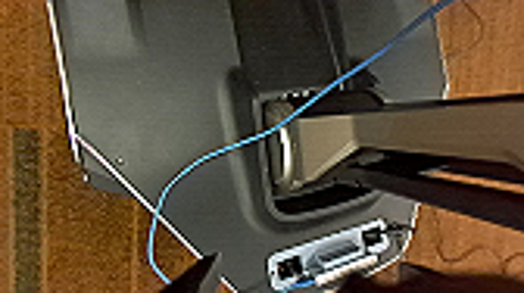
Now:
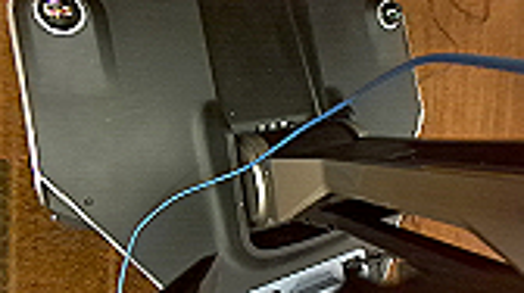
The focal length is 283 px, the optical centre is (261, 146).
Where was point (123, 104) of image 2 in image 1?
[152, 68]
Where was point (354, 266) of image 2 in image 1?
[373, 236]
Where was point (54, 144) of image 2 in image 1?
[88, 105]
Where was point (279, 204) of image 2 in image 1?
[305, 163]
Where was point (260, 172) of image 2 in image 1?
[285, 135]
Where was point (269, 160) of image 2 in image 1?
[295, 121]
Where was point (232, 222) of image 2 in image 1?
[256, 187]
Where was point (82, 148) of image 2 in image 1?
[114, 109]
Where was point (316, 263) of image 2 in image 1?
[337, 231]
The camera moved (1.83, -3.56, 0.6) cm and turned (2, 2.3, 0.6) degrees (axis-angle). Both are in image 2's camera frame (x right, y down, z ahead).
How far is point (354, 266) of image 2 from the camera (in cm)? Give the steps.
In image 1: (373, 236)
Lens distortion: small
Corrected for the turn = (373, 236) rotated by (-2, -2.3, -0.6) degrees = (362, 244)
Disparity in y = 244 - 266 = -22 px
Pixels from centre = 244 - 146 = 98 px
Depth = (focal length × move down - pixels from centre × move ahead) / disparity = (283 × (-3.56) - 98 × 0.6) / (-22) = (-1007.48 - 58.8) / (-22) = -1066.28 / (-22) = 48.5 cm
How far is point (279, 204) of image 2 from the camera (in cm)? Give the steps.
In image 1: (305, 163)
Lens distortion: small
Corrected for the turn = (305, 163) rotated by (-2, -2.3, -0.6) degrees = (294, 172)
Disparity in y = 172 - 204 = -32 px
Pixels from centre = 172 - 146 = 26 px
Depth = (focal length × move down - pixels from centre × move ahead) / disparity = (283 × (-3.56) - 26 × 0.6) / (-32) = (-1007.48 - 15.6) / (-32) = -1023.08 / (-32) = 32.0 cm
